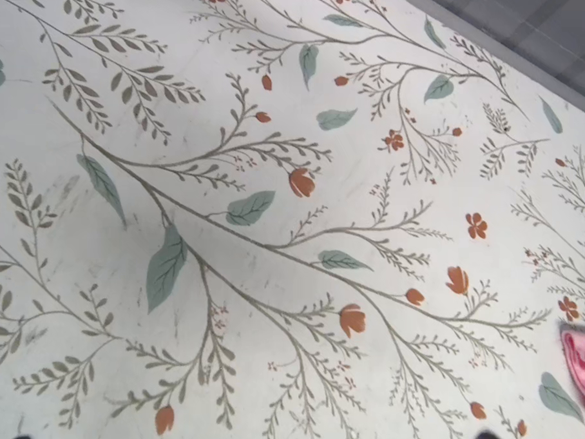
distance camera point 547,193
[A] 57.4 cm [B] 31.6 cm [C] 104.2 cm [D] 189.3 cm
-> B
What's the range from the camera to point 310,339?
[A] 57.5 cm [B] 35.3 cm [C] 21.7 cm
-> C
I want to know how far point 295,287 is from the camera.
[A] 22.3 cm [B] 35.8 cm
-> A
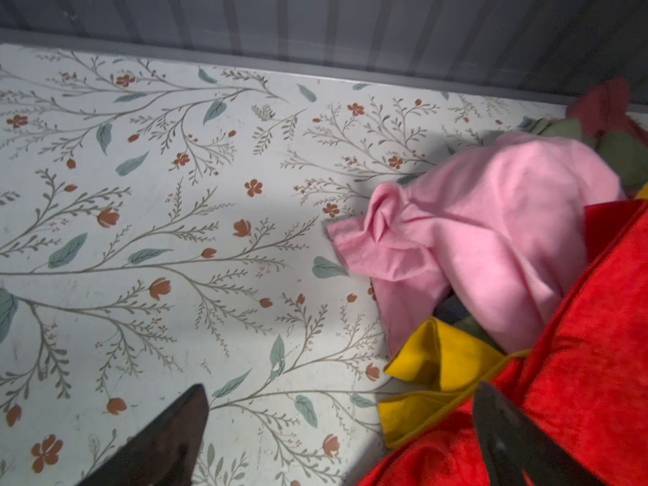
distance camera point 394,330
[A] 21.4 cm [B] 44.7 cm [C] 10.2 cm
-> A
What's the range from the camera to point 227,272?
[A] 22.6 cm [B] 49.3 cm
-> A
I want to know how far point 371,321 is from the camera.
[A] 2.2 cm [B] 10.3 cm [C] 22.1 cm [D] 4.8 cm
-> C
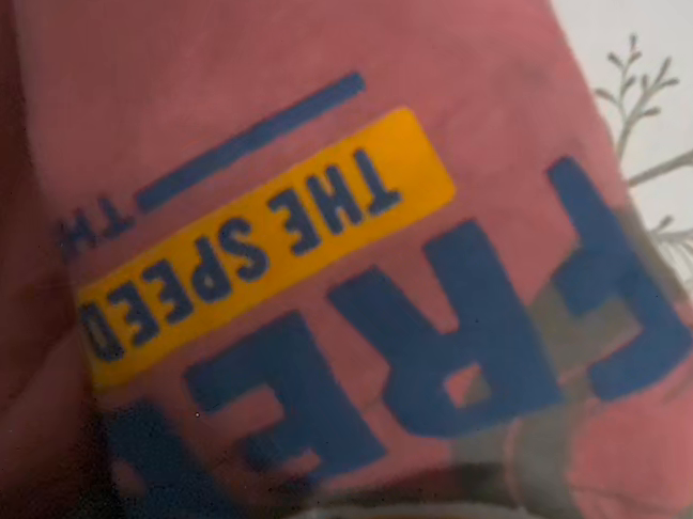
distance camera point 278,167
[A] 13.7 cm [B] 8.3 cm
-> B
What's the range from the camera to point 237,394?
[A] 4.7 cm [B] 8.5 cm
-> B
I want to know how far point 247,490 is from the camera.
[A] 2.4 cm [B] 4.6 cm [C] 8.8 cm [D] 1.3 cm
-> C
